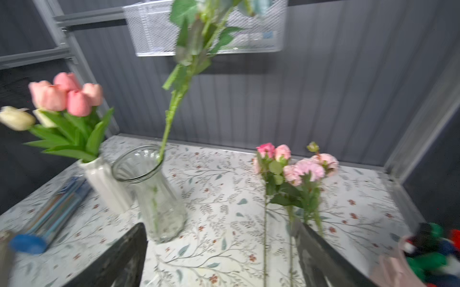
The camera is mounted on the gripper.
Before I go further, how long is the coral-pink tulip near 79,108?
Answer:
0.045 metres
